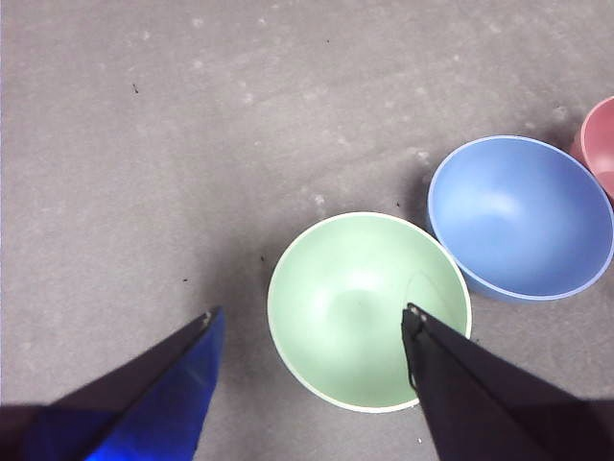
Can you see a blue bowl? -> yes
Is there a green bowl in this image? -> yes
